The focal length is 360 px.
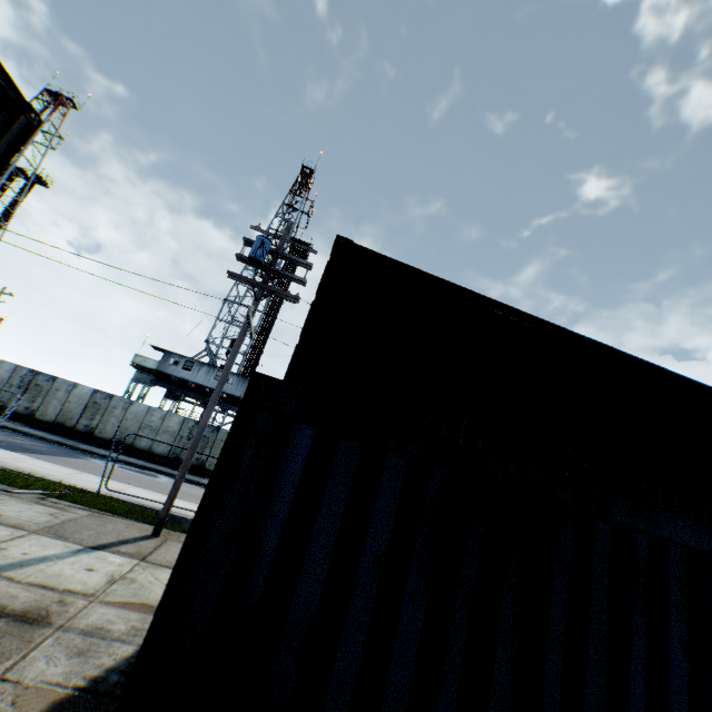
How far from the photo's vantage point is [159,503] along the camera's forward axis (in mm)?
11914

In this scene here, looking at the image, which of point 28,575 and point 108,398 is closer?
point 28,575

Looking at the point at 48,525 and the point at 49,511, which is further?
the point at 49,511

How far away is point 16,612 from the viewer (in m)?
4.34

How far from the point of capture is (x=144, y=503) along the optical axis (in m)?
11.8

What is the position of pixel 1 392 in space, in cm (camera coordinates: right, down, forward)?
(-2275, 232, 2286)

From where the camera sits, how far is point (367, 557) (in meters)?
1.97

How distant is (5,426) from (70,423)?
3495 millimetres

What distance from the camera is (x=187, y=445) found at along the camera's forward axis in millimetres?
24469

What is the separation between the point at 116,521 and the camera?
905 centimetres

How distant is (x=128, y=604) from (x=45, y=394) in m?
24.8

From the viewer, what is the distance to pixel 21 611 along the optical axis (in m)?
4.40

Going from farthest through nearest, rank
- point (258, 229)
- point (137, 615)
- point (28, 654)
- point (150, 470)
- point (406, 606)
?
1. point (150, 470)
2. point (258, 229)
3. point (137, 615)
4. point (28, 654)
5. point (406, 606)

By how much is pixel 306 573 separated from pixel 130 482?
57.9 ft

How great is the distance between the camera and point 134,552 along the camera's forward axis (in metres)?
7.38

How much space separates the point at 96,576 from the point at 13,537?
193 centimetres

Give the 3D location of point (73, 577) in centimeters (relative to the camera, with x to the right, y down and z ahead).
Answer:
(-443, 349, 559)

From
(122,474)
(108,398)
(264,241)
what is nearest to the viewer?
(264,241)

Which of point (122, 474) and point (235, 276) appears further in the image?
point (122, 474)

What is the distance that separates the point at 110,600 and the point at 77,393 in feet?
78.3

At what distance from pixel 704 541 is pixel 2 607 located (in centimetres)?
723

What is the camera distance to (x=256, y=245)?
35.6 ft

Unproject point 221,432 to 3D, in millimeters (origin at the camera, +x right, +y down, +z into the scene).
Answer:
(-9485, 5392, 25188)
